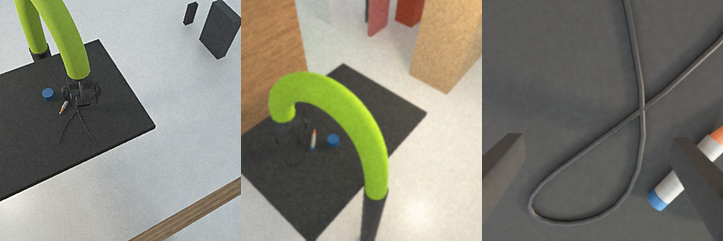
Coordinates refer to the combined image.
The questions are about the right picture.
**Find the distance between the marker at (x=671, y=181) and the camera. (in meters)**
Approximately 0.141 m

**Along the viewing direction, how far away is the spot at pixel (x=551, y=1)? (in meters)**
Approximately 0.106 m

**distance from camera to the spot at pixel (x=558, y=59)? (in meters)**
Approximately 0.118 m

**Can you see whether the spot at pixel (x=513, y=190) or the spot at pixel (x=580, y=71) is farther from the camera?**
The spot at pixel (x=513, y=190)

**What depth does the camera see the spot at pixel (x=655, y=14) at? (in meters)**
Approximately 0.109 m

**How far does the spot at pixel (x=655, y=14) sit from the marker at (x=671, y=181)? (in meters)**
Approximately 0.114 m

